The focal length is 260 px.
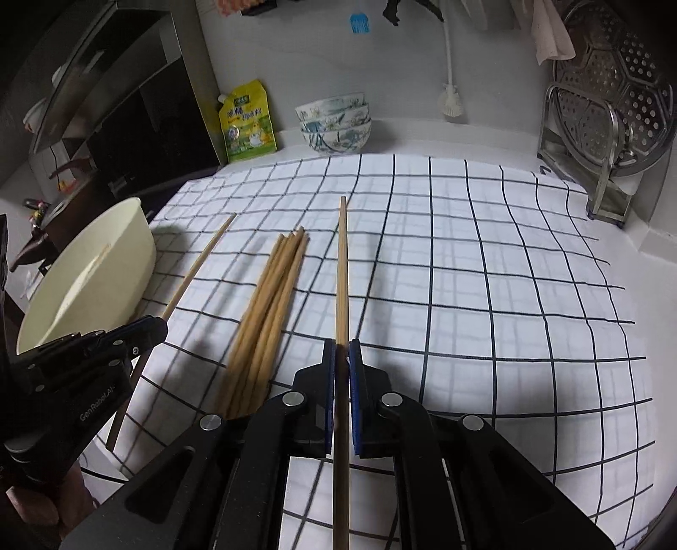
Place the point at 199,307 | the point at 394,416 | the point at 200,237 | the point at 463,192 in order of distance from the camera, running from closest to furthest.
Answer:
the point at 394,416
the point at 199,307
the point at 463,192
the point at 200,237

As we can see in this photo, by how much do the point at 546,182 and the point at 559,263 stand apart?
12.7cm

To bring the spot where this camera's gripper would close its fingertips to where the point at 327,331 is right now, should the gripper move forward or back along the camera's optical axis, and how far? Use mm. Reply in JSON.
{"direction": "forward", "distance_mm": 51}

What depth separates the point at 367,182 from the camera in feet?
1.012

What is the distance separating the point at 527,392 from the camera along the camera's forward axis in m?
0.122

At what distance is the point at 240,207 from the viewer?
0.327 meters

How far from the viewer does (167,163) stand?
1.627 ft

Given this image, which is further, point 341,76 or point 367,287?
point 341,76

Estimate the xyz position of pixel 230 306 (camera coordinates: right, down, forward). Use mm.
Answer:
(-95, 15, 210)

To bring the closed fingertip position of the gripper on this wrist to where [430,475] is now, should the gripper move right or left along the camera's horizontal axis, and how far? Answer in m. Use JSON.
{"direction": "right", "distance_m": 0.019}

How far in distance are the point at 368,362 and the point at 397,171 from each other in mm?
251

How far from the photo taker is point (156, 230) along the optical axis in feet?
1.137

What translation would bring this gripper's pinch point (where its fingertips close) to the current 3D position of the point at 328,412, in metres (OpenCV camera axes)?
(-0.005, 0.002, -0.055)

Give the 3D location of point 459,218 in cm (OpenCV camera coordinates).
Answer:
(12.3, -7.2, 24.1)

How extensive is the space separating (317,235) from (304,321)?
0.101m

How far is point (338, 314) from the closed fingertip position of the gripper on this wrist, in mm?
25

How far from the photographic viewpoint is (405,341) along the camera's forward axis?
6.50 inches

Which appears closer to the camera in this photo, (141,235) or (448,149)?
(141,235)

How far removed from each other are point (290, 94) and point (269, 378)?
1.685 feet

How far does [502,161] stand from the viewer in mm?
340

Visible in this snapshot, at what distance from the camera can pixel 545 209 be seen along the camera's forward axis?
231 mm

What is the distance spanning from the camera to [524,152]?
0.357m

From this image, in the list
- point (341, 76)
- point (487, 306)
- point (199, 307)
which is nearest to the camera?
point (487, 306)

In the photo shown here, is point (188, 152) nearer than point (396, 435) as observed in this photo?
No

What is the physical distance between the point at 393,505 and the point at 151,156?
794mm

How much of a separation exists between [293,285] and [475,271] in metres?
0.151

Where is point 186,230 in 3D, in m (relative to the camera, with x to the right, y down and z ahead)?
(-0.219, -0.083, 0.319)
